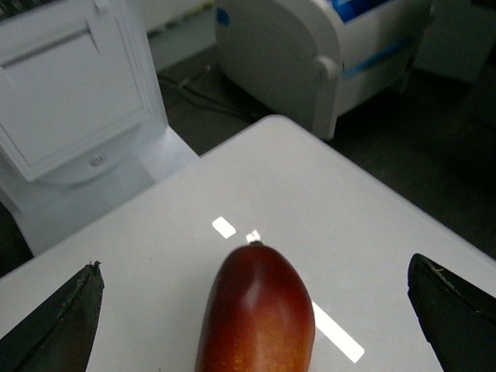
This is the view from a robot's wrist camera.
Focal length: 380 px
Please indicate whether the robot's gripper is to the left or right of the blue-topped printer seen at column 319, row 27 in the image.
left

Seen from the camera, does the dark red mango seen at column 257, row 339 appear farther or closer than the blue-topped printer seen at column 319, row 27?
closer

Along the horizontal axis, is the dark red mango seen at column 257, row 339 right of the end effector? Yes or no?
yes

